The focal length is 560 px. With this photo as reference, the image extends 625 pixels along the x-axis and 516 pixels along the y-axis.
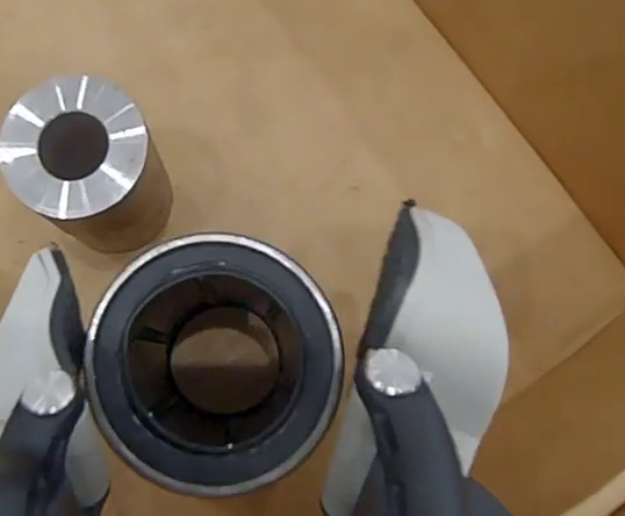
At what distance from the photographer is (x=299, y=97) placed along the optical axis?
187mm

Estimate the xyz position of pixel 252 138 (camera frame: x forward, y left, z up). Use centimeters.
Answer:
(18.4, 2.1, 4.0)

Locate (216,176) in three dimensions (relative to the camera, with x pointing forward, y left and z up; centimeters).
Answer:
(18.1, 3.2, 2.8)

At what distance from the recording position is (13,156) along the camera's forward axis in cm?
12.8

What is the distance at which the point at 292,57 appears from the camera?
0.621 feet

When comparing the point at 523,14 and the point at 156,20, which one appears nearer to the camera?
the point at 523,14

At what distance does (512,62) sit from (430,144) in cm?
3.5

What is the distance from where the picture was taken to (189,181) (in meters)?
0.180

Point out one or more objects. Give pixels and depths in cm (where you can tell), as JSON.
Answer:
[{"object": "steel cylinder", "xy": [74, 151], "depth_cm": 13.0}, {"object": "black-faced bearing", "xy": [213, 270]}]

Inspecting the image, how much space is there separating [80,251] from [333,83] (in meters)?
0.102

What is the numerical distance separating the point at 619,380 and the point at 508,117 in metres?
0.090

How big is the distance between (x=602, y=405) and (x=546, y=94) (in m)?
0.090

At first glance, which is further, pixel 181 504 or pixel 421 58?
pixel 421 58

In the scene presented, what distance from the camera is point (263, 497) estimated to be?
0.166m

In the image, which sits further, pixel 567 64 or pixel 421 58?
pixel 421 58

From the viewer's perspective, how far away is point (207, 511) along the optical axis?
164 millimetres

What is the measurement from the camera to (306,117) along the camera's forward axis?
18.6 centimetres

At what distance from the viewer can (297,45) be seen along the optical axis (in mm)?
190
